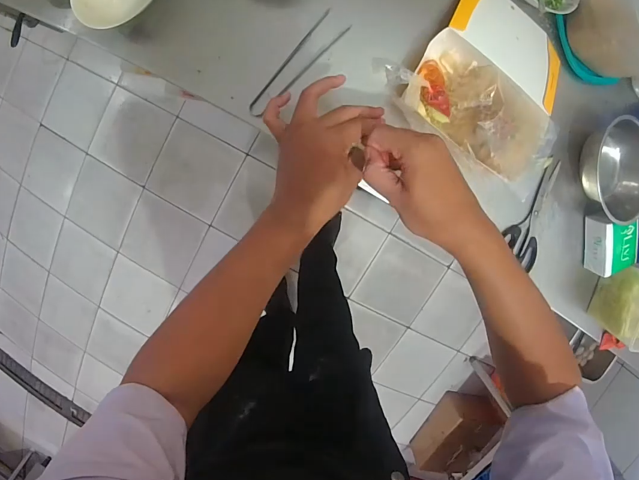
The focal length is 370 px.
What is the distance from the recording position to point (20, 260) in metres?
1.37

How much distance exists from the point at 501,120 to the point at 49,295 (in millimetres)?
1885

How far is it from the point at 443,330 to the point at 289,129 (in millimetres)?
1354

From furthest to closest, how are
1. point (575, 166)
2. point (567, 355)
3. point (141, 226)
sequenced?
1. point (141, 226)
2. point (575, 166)
3. point (567, 355)

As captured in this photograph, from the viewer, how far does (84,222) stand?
1338 mm

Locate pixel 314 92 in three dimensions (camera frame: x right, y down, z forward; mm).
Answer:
(-4, -157, 374)

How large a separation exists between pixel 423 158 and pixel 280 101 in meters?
0.17

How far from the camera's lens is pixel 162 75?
1.437 feet

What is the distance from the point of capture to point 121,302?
1.45m

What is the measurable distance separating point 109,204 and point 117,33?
1.06 m

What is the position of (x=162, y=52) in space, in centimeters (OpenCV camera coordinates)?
(-21.7, -25.9, 43.3)

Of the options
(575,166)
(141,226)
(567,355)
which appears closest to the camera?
(567,355)

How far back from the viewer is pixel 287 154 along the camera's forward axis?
38.4 cm

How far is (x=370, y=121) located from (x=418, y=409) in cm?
156.4

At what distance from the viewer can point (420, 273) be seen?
4.671 feet

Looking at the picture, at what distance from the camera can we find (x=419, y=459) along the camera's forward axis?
1556mm

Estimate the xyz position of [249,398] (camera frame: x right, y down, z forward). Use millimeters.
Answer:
(-128, 305, 653)

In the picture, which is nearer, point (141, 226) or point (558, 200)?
point (558, 200)

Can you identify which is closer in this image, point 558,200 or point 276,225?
point 276,225

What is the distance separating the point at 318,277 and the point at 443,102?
84.2cm

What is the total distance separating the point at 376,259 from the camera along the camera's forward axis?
1.40 meters

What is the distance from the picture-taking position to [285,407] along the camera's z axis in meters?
0.60
